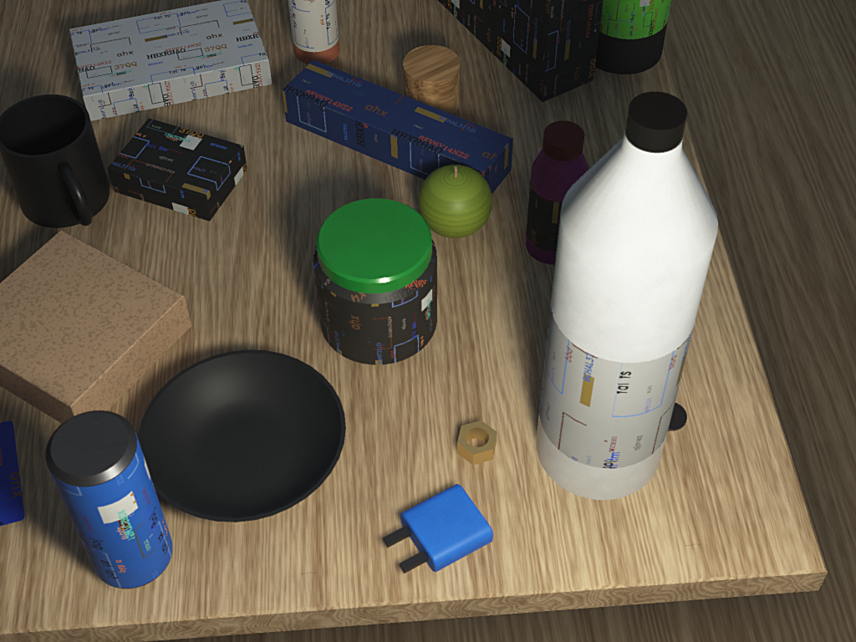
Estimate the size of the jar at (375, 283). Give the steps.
Actual size ≈ 12.2 cm
Edge pixels: (375, 198), (375, 364)
Size in the image = 364 − 198 = 166 px
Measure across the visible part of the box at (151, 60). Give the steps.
Actual size ≈ 16.4 cm
Edge pixels: (78, 75), (260, 39)
Size in the image = √((260 − 78)² + (75 − 39)²) = 186 px
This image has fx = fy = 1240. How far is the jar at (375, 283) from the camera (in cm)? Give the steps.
Distance from the camera = focal length × actual size ÷ size in the image = 1240 × 12.2 ÷ 166 = 91.1 cm
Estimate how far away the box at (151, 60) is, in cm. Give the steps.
Distance from the camera = focal length × actual size ÷ size in the image = 1240 × 16.4 ÷ 186 = 109.3 cm
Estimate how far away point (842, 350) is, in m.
1.804
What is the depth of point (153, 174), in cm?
101.6
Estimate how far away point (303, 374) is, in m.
0.887
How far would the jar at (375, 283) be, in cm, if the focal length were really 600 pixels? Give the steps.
Distance from the camera = focal length × actual size ÷ size in the image = 600 × 12.2 ÷ 166 = 44.1 cm
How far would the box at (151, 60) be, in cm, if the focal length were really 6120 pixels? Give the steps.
Distance from the camera = focal length × actual size ÷ size in the image = 6120 × 16.4 ÷ 186 = 539.6 cm
